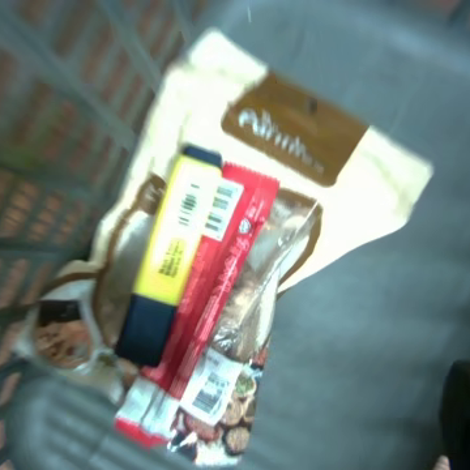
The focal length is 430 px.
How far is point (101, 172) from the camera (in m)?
0.225
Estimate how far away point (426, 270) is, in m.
0.248
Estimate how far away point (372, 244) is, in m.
0.252
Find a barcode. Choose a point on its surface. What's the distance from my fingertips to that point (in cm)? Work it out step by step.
Where the fingertips would meet: at (189, 386), depth: about 9.5 cm
Barcode: at (210, 396), depth: about 22.3 cm
Forward = object depth - fingertip depth = 22.3 - 9.5 = 12.8 cm
Right of the fingertips: about 1.0 cm
Down from the fingertips: about 5.1 cm
Total distance = sqrt(forward^2 + right^2 + down^2) = sqrt(12.8^2 + 1.0^2 + 5.1^2) = 13.8 cm
